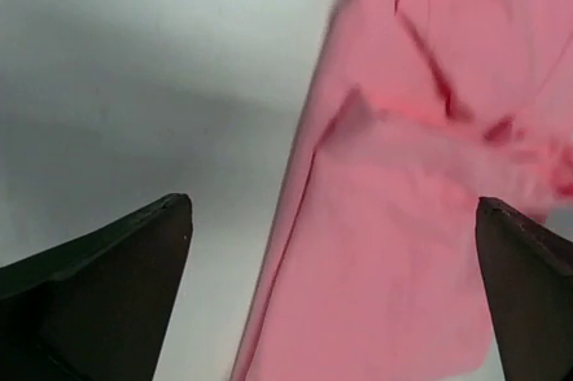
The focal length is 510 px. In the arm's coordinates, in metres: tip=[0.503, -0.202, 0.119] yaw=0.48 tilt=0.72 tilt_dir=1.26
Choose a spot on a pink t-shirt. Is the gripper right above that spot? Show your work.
Pink t-shirt: pixel (463, 95)
Going straight down, the gripper lands at: (221, 111)
Error right in the picture ≈ 0.134 m
Error up in the picture ≈ -0.010 m, ignoring height (the point only appears above the landing spot because of the viewpoint)
Picture right, in the arm's axes = (cos(yaw), sin(yaw)) = (cos(0.48), sin(0.48)) = (0.887, 0.462)
Picture up, in the arm's axes = (-sin(yaw), cos(yaw)) = (-0.462, 0.887)
Move = error right · picture right + error up · picture up = 0.134 · (0.887, 0.462) + (-0.010) · (-0.462, 0.887) = (0.123, 0.053) m
Goal = tip + move = (0.503, -0.202) + (0.123, 0.053) = (0.626, -0.149) m
Distance to move = √(0.123² + 0.053²) = 0.134 m
Lined up (within 0.02 m)? 0.134 ≥ 0.02, so no
